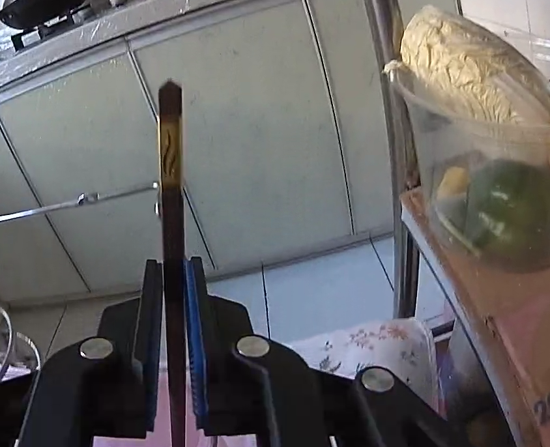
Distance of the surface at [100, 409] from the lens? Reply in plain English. The estimated depth of the surface at [100, 409] from the camera is 6.8 centimetres.
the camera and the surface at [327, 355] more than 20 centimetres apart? yes
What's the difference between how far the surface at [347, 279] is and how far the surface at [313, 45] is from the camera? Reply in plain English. The depth of the surface at [347, 279] exceeds that of the surface at [313, 45] by 26.4 centimetres.
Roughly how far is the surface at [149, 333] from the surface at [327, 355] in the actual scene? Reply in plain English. The direct distance between the surface at [149, 333] and the surface at [327, 355] works out to 26.2 centimetres.
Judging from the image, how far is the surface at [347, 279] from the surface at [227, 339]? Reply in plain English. A string stretched from the surface at [347, 279] to the surface at [227, 339] would measure 100.3 centimetres.
